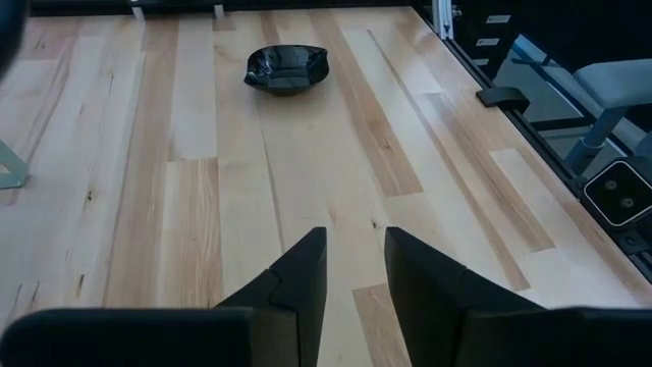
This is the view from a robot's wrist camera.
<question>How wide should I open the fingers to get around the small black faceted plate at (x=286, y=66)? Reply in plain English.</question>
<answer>A gripper closing on the small black faceted plate at (x=286, y=66) needs an opening of about 9.0 centimetres.</answer>
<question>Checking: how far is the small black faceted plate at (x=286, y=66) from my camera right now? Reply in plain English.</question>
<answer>The small black faceted plate at (x=286, y=66) has a depth from the camera of 36.9 centimetres.</answer>
